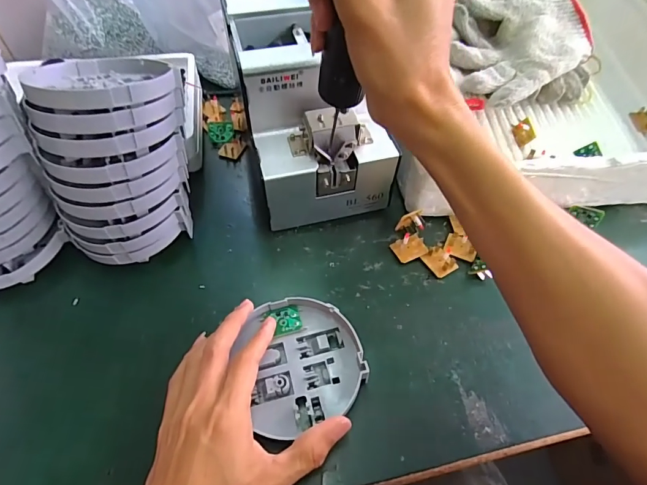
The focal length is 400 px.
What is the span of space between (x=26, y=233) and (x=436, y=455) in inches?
14.90

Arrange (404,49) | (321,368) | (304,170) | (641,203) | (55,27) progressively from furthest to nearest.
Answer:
1. (55,27)
2. (641,203)
3. (304,170)
4. (321,368)
5. (404,49)

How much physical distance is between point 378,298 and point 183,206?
0.196 metres

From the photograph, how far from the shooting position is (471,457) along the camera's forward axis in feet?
0.944

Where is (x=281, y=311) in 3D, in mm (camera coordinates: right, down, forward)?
(-35, 57, 332)

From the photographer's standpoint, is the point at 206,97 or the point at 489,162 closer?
the point at 489,162

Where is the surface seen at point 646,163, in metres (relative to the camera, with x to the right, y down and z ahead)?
(0.287, -0.070, 0.354)

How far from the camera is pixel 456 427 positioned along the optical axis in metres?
0.299

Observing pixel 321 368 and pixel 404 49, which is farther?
pixel 321 368

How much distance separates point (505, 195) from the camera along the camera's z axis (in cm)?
21.3

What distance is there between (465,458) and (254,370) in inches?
6.49

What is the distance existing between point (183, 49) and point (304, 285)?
34.7 centimetres

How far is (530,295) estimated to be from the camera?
22.1 centimetres

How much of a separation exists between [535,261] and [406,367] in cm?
15.2

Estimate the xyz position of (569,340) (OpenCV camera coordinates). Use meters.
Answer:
(0.131, 0.052, 0.212)

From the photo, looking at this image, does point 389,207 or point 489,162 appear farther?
point 389,207

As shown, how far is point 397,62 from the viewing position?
0.200 metres

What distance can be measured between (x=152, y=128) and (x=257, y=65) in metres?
0.094

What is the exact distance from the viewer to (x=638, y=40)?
1.619 feet

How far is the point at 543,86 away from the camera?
452 mm

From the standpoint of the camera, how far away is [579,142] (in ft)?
1.442

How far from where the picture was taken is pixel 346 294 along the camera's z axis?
1.174ft

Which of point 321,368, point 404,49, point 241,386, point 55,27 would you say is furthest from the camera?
point 55,27
